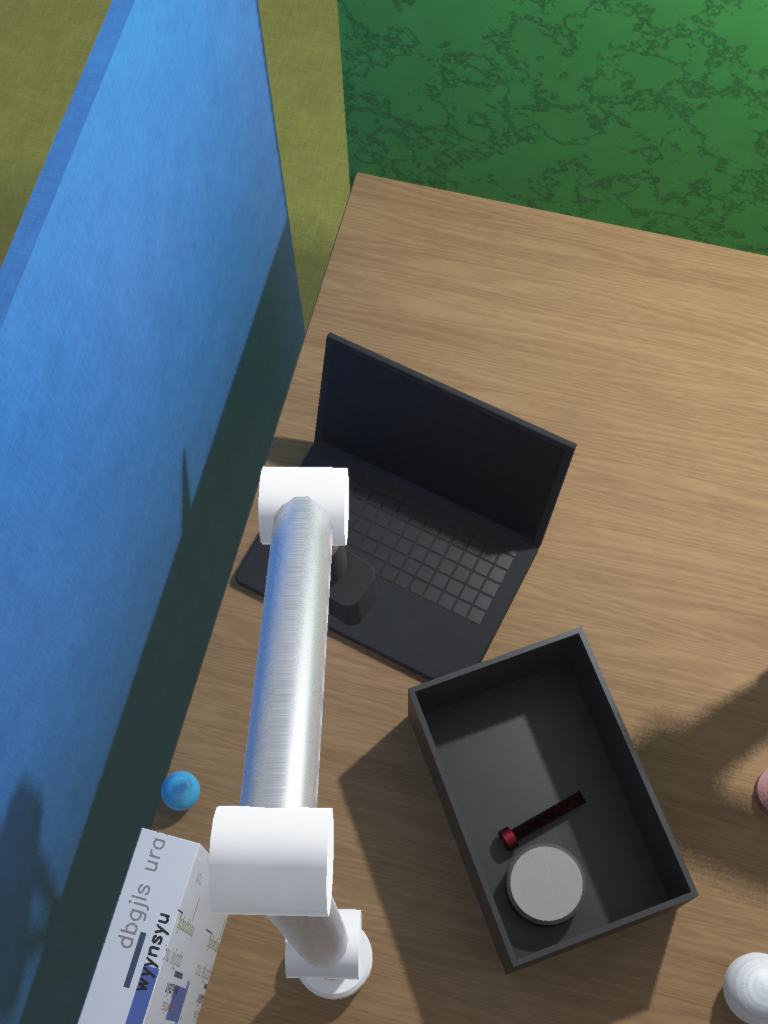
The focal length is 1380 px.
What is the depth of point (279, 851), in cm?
79.1
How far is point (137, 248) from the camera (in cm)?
140.9
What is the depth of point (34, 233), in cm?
115.7
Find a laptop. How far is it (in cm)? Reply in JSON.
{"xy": [429, 506], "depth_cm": 166.4}
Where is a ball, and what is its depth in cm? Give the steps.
Pixel: (180, 790)
Opposite edges: (166, 804), (194, 777)
Size in the image = √((194 − 166)² + (804 − 777)²) = 39 px
Real size ≈ 4.2 cm
Depth = focal length × real size ÷ size in the image = 1380 × 4.2 ÷ 39 = 148.6 cm
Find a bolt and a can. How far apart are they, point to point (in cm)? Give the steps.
Bolt: at (539, 821), depth ≈ 151.2 cm
Can: at (545, 885), depth ≈ 147.1 cm
Gap in the image plane ≈ 5.9 cm
Depth gap = 151.2 − 147.1 = 4.1 cm
Total distance = √(gap in the image plane² + depth gap²) = √(5.9² + 4.1²) = 7.2 cm
